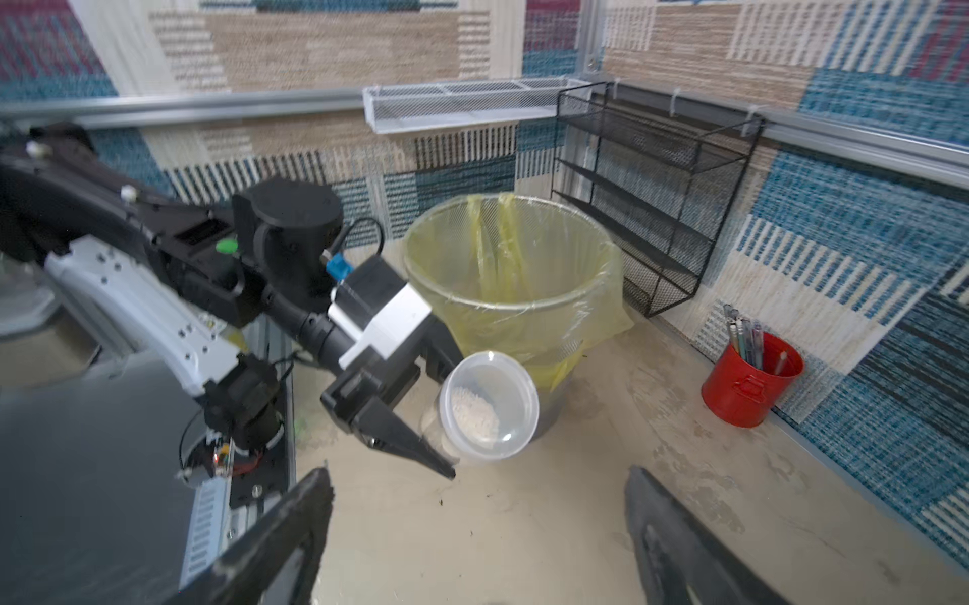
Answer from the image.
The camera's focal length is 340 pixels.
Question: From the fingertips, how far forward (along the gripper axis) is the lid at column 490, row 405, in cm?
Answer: roughly 8 cm

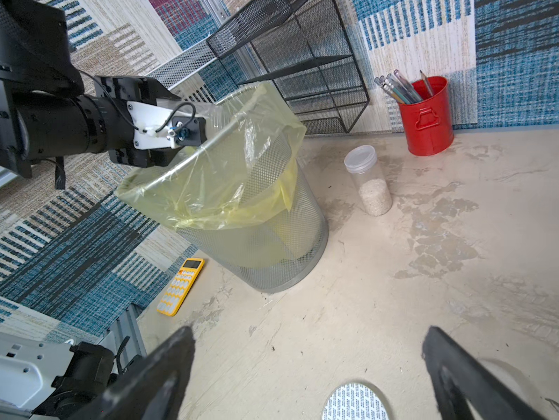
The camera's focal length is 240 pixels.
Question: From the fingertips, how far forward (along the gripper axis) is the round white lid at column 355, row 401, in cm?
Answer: roughly 9 cm

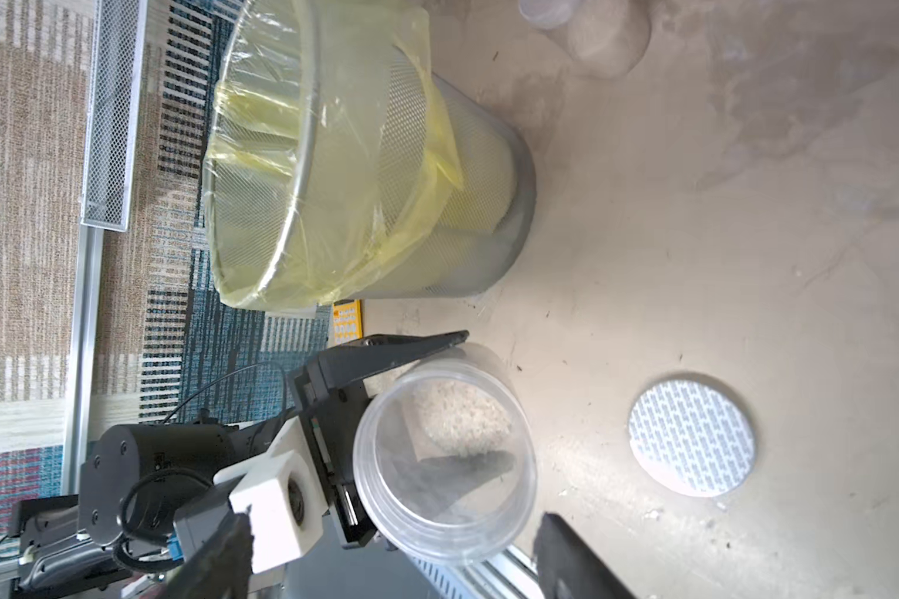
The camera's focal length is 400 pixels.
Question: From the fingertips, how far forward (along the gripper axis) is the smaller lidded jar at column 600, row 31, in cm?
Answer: roughly 32 cm

